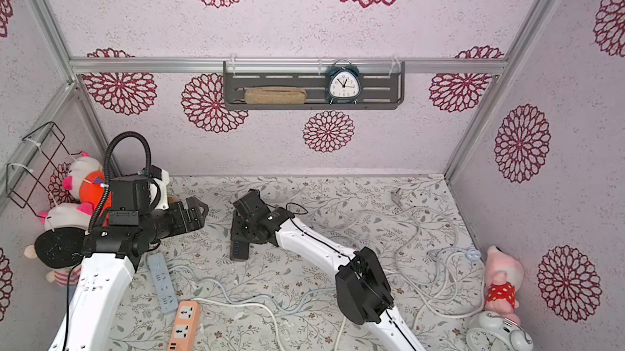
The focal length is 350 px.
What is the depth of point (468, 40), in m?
0.919
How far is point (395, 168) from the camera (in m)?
1.268
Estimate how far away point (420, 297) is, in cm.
94.2
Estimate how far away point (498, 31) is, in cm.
90.0
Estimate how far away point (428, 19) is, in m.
0.875
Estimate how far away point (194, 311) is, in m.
0.886
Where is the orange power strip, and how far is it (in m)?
(179, 348), 0.831 m
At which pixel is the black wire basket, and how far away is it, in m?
(43, 155), 0.812 m
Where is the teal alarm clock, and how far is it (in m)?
(343, 83), 0.915 m
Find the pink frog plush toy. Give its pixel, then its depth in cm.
(504, 272), 88.8 cm
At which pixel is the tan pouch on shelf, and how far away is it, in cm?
(255, 95), 90.1 cm
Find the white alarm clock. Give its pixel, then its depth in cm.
(493, 339), 78.7 cm
